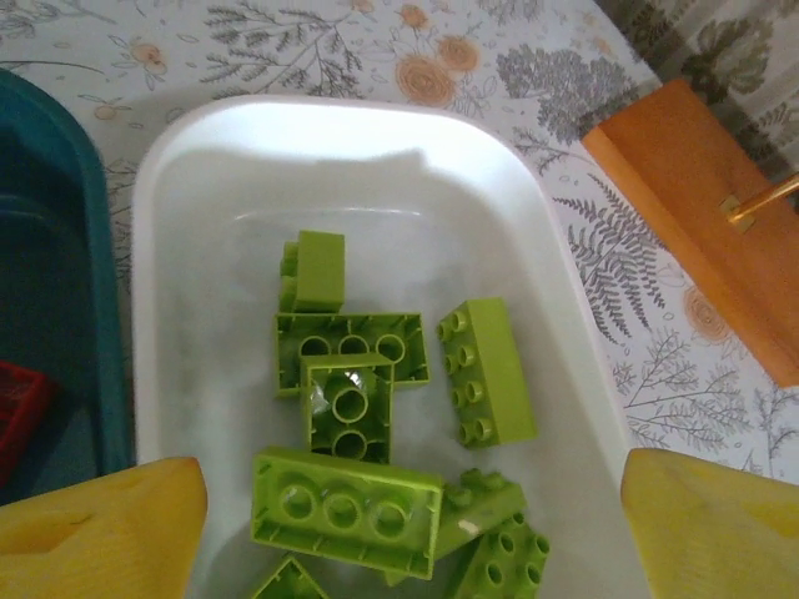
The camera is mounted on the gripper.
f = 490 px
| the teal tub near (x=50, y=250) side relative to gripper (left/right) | left |
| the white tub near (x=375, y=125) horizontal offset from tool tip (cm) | 1.4 left |
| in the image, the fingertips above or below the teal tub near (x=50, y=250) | below |
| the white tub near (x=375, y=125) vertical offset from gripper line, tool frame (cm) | 4.9 up |
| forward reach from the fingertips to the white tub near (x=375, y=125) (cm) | 14.5 |
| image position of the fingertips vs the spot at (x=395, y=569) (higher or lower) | higher |
